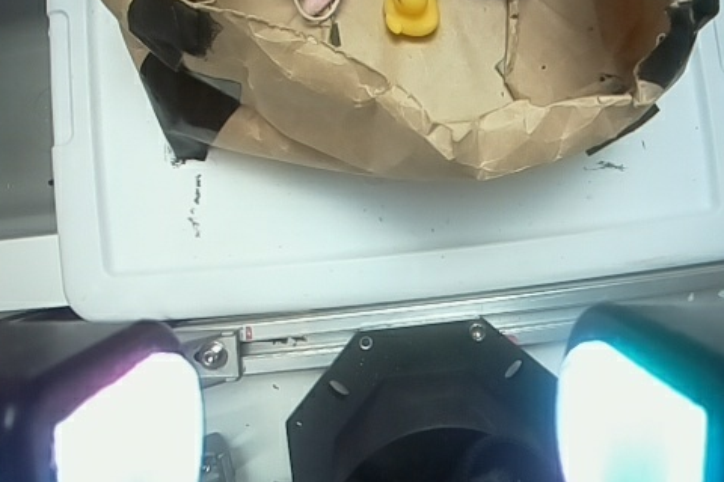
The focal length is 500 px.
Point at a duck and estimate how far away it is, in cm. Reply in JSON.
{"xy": [412, 14], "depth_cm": 27.5}
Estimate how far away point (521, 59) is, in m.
0.285
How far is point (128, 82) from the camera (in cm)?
28.7
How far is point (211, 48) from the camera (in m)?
0.178
